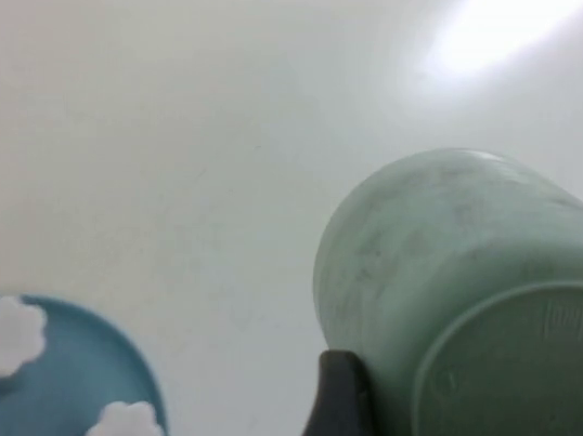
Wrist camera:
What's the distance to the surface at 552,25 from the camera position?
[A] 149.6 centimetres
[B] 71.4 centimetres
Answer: [B]
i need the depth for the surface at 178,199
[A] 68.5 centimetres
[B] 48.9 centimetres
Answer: [B]
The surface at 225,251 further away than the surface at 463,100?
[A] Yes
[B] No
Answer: [B]
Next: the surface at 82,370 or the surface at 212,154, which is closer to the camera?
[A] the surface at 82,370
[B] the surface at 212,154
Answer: [A]
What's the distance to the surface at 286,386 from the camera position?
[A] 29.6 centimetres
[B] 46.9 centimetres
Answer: [B]
